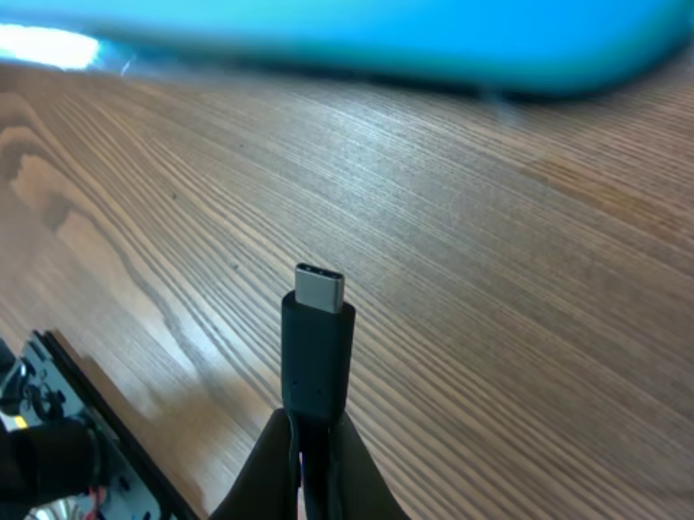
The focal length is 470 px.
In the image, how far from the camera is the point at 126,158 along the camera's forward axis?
460 mm

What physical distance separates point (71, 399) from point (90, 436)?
0.159 ft

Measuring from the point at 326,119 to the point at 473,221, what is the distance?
144 millimetres

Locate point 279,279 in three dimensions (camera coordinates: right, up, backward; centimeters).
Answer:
(-5.3, -1.5, -36.7)

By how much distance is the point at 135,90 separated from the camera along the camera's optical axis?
1.544 ft

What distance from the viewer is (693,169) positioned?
0.273 meters

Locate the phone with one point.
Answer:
(286, 35)

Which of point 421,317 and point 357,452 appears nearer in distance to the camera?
point 357,452

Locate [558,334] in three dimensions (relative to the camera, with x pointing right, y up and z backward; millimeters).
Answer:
(125, -44, -286)

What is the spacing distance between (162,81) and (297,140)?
0.183 m

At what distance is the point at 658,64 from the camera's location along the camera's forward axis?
287 millimetres

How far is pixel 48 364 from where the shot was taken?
433 mm

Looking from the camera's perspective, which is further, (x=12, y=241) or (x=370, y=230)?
(x=12, y=241)

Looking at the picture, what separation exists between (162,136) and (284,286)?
8.19 inches

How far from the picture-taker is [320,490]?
9.1cm

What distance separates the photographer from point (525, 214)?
30.3 centimetres

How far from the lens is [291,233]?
14.52 inches

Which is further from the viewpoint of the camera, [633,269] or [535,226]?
[535,226]
